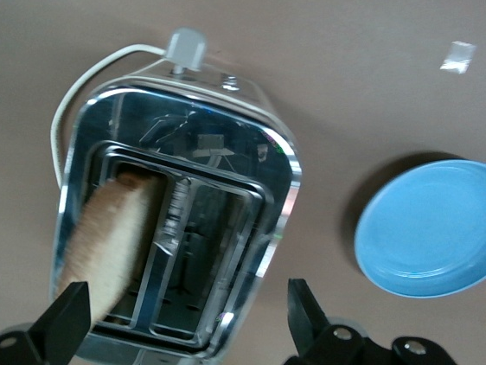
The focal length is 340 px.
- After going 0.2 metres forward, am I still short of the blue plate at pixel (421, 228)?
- Yes.
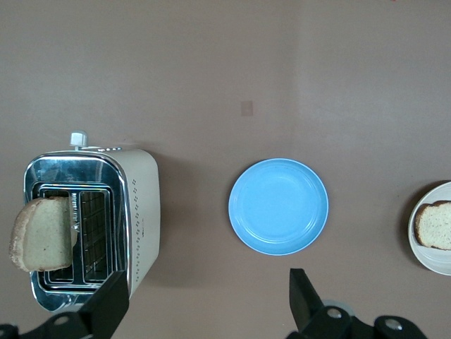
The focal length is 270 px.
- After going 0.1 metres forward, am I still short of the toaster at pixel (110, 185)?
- Yes.
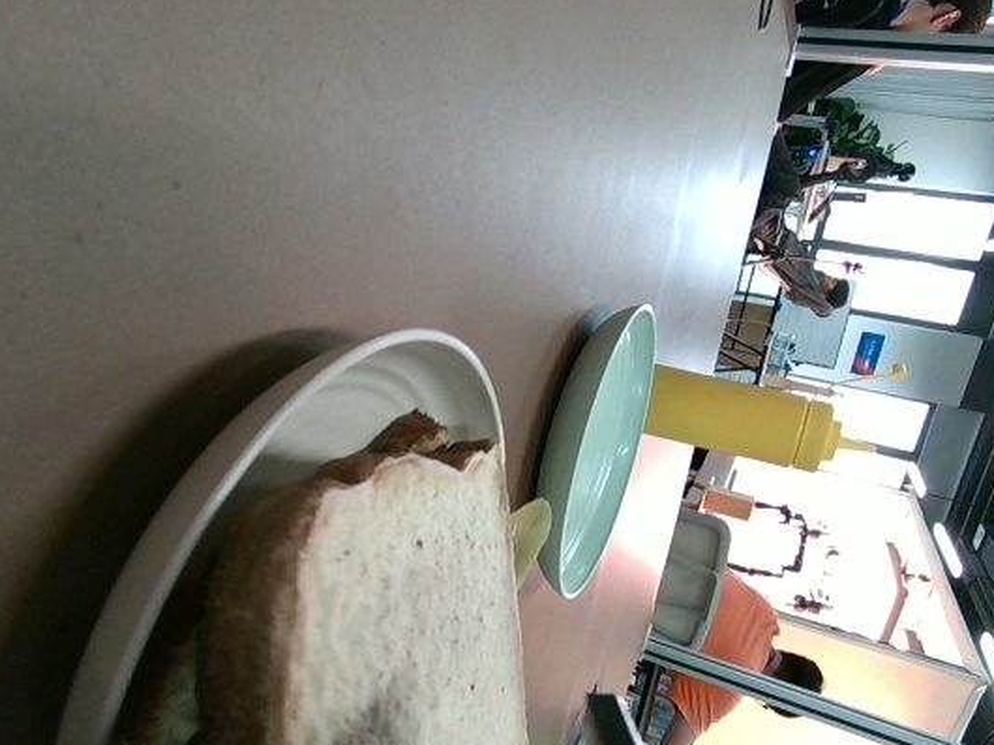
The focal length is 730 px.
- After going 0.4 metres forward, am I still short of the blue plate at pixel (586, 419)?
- No.
